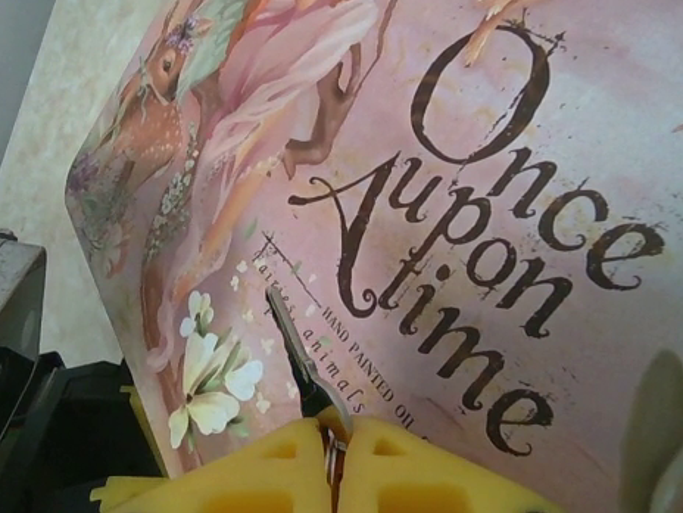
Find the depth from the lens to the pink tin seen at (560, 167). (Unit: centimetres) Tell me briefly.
The depth is 8.9 cm.
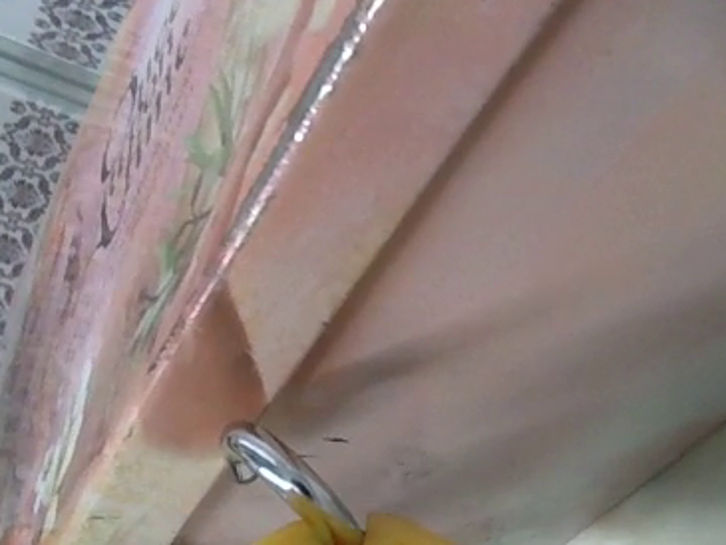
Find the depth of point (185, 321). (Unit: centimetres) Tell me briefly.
The depth is 8.6 cm.
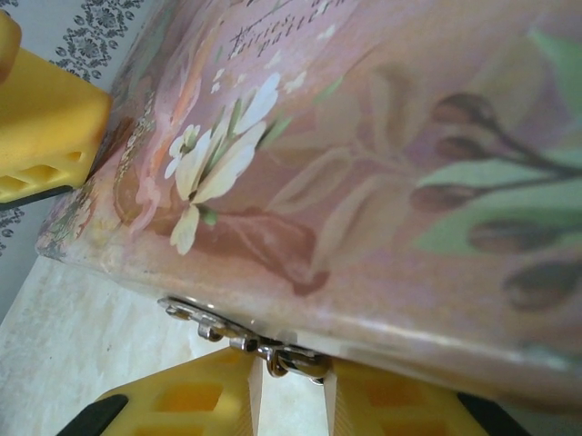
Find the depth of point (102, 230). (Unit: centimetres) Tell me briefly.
The depth is 8.8 cm.
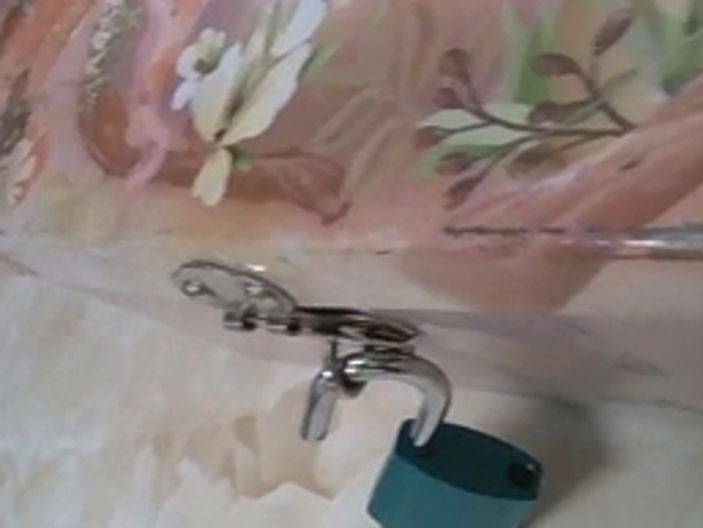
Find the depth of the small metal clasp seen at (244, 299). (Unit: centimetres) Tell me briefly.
The depth is 15.1 cm.
